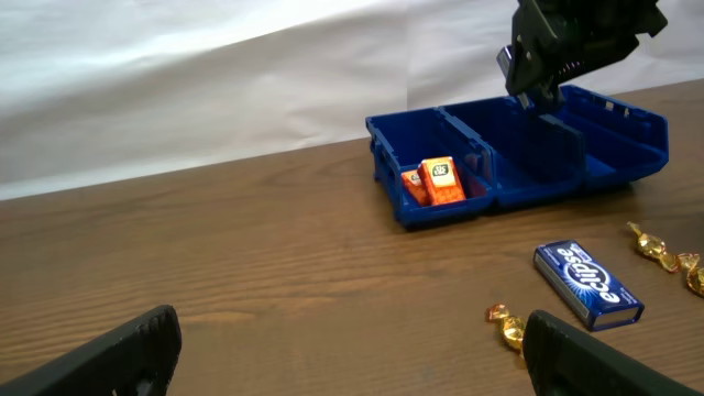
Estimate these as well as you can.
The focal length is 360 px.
Q: Estimate how much forward motion is left before the fingertips come level with the blue tray at (531,160).
A: 36.2cm.
Q: Find which of the orange box at (436,169) and the gold candy at (512,325) is closer to the robot's fingertips.
A: The gold candy.
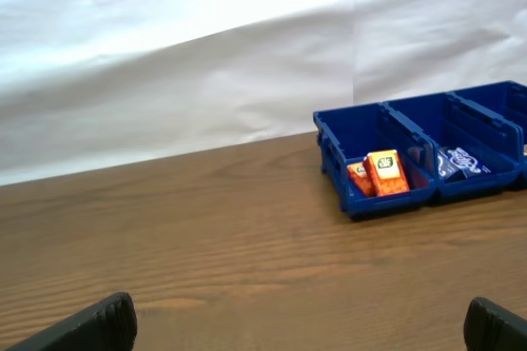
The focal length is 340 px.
Q: Estimate how much forward motion is left before the fingertips come level with the blue tray at (486,119).
A: 34.8cm.
